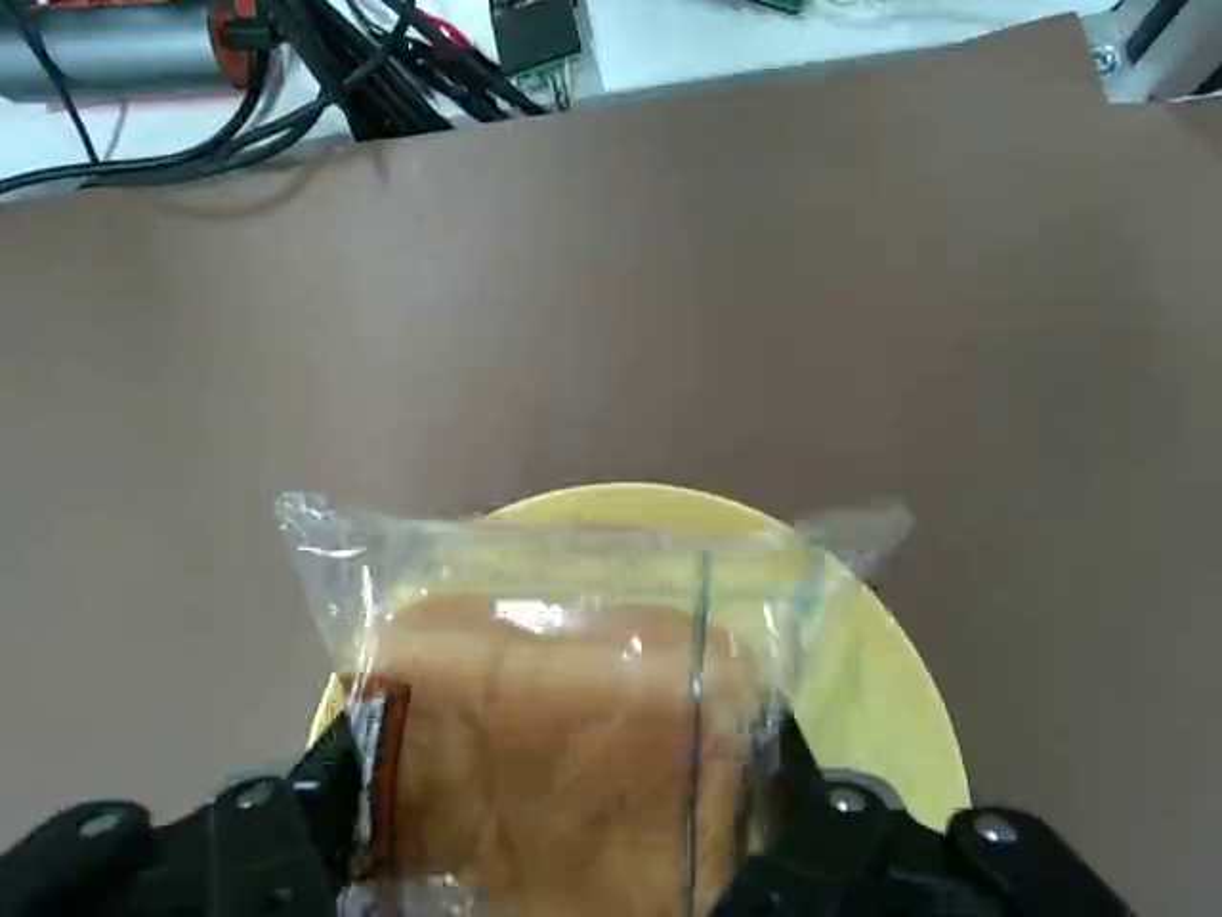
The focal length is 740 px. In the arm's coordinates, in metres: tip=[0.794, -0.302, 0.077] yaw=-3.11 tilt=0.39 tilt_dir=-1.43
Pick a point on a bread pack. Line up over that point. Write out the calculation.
Bread pack: at (554, 726)
Spot straight below the gripper: (575, 709)
Offset right in the image ≈ -0.001 m
Offset up in the image ≈ -0.001 m
Image right, in the arm's axes = (cos(yaw), sin(yaw)) = (cos(-3.11), sin(-3.11)) = (-1.000, -0.032)
Image up, in the arm's axes = (-sin(yaw), cos(yaw)) = (0.032, -1.000)
Move = offset right × image right + offset up × image up = -0.001 × (-1.000, -0.032) + (-0.001) × (0.032, -1.000) = (0.001, 0.001) m
New position = tip + move = (0.794, -0.302) + (0.001, 0.001) = (0.795, -0.301) m
Distance to move = √(0.001² + 0.001²) = 0.001 m
Lined up already (within 0.02 m)? 0.001 < 0.02, so yes
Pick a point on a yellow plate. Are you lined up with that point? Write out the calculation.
Yellow plate: at (877, 669)
Spot straight below the gripper: (575, 709)
Offset right in the image ≈ 0.080 m
Offset up in the image ≈ 0.007 m
Image right, in the arm's axes = (cos(yaw), sin(yaw)) = (cos(-3.11), sin(-3.11)) = (-1.000, -0.032)
Image up, in the arm's axes = (-sin(yaw), cos(yaw)) = (0.032, -1.000)
Move = offset right × image right + offset up × image up = 0.080 × (-1.000, -0.032) + 0.007 × (0.032, -1.000) = (-0.080, -0.010) m
New position = tip + move = (0.794, -0.302) + (-0.080, -0.010) = (0.714, -0.312) m
Distance to move = √((-0.080)² + (-0.010)²) = 0.081 m
Lined up (within 0.02 m)? 0.081 ≥ 0.02, so no
